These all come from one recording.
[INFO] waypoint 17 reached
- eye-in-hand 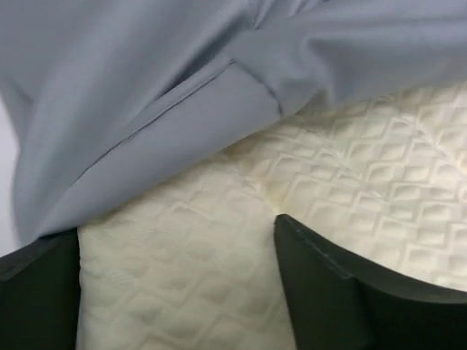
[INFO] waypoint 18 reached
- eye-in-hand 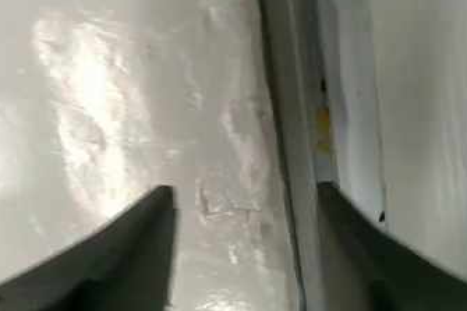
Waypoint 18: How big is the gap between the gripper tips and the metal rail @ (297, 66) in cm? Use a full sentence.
Distance from the claw tips to the metal rail @ (297, 66) is estimated at 4.5 cm.

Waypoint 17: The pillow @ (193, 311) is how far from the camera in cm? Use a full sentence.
The estimated depth of the pillow @ (193, 311) from the camera is 11.2 cm.

